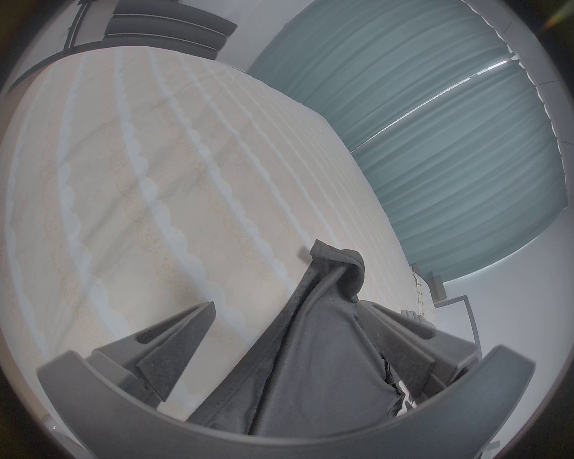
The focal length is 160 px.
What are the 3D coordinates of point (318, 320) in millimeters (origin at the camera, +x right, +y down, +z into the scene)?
(39, 114, 175)

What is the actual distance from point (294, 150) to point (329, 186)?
13.1cm

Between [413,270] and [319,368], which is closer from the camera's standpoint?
[319,368]

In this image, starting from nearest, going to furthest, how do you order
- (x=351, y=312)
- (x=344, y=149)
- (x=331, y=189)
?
(x=351, y=312), (x=331, y=189), (x=344, y=149)

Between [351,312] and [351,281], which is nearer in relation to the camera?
[351,281]

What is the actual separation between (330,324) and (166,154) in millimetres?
287

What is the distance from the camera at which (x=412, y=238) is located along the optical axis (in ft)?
4.13

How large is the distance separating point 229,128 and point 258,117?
0.12m

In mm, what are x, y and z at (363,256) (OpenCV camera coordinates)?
(196, 69, 368)

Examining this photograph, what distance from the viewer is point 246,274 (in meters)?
0.15

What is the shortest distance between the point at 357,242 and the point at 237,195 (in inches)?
12.40

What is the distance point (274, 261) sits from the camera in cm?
17.6

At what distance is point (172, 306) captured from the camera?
92 millimetres

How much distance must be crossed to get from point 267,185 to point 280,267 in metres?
0.12

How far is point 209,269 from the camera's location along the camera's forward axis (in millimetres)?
125

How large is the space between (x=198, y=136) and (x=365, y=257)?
1.423ft

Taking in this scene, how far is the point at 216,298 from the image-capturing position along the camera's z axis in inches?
4.69

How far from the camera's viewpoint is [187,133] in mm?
155

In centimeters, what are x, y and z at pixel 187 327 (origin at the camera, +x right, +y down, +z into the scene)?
(-5.0, 5.0, 6.2)

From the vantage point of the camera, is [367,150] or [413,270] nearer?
[367,150]

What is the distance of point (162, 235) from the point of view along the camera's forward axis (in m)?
0.11

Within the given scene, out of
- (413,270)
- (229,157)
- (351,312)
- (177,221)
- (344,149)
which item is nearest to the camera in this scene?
(177,221)

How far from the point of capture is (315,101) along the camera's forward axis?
4.001 feet
